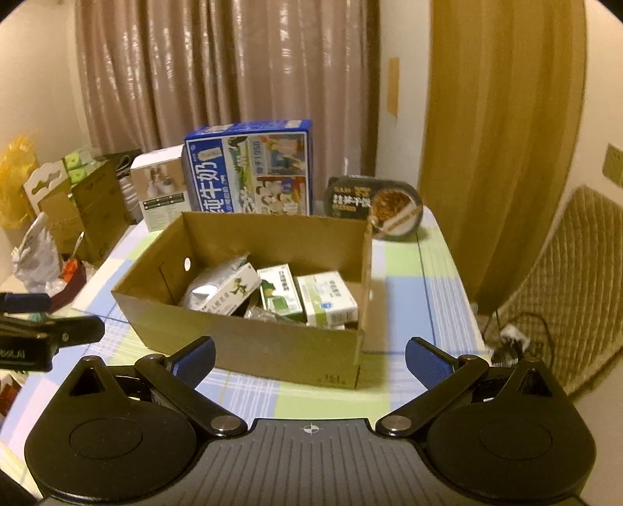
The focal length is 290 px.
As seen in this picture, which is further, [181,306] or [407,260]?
[407,260]

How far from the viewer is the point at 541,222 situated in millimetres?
648

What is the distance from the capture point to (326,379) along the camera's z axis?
0.337m

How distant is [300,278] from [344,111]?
1.012 metres

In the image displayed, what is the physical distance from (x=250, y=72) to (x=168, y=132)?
558mm

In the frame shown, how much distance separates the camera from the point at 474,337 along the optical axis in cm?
39.3

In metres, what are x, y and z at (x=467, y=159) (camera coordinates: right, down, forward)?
(0.382, -0.261, 0.593)

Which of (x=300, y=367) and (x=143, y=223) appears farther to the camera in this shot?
(x=143, y=223)

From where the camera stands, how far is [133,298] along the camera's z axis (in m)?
0.312

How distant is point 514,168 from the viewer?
572mm

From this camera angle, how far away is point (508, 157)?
21.89 inches

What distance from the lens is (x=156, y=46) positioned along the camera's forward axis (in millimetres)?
995

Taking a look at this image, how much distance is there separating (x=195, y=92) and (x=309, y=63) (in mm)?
571

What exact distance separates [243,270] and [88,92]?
5.878 ft

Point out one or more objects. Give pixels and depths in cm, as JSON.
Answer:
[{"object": "blue milk carton case", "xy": [249, 167], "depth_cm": 58.3}, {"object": "open cardboard box", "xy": [249, 346], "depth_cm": 31.8}, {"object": "silver foil pouch", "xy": [208, 282], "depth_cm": 44.4}, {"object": "black instant rice bowl", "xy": [376, 204], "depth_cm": 56.8}, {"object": "small white product box", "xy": [162, 187], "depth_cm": 60.0}]

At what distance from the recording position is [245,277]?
1.441 feet

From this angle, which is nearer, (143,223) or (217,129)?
(217,129)

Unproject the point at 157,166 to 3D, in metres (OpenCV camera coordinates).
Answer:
(-0.341, -0.231, 0.567)
